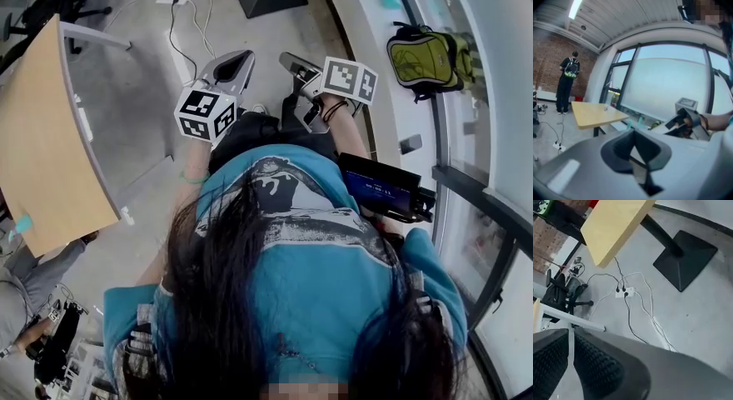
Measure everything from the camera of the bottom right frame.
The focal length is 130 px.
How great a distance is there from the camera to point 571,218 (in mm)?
1639

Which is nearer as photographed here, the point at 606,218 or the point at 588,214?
the point at 606,218

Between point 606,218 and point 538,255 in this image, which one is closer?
point 606,218

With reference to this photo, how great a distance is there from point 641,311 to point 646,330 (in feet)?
0.543

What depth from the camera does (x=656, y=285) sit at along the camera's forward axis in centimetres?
121.6

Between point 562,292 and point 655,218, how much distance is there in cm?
143.7

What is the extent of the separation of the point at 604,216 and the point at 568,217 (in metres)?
1.490

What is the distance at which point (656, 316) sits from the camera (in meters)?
1.135

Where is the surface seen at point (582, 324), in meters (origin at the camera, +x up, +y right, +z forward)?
(-0.243, -0.435, 1.178)

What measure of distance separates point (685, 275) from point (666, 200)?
72.9 cm

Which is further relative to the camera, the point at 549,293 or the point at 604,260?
the point at 549,293

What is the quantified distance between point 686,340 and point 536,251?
344.7 centimetres

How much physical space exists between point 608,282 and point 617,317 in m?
0.488

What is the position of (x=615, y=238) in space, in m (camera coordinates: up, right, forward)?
(0.222, -0.055, 0.463)

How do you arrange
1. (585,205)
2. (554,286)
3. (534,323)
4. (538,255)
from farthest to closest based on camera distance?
(538,255) → (585,205) → (554,286) → (534,323)

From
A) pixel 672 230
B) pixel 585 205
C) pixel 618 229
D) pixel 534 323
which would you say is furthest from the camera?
pixel 585 205

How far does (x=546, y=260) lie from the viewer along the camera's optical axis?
2858mm

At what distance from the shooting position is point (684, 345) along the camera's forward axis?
3.083 feet

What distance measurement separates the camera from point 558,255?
9.461 feet

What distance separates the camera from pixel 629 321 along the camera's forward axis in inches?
50.13

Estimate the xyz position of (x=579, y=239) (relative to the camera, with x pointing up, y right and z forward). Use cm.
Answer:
(100.0, -85.3, 195.1)

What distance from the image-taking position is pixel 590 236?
66.7 cm

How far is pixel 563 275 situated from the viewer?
1.616 m
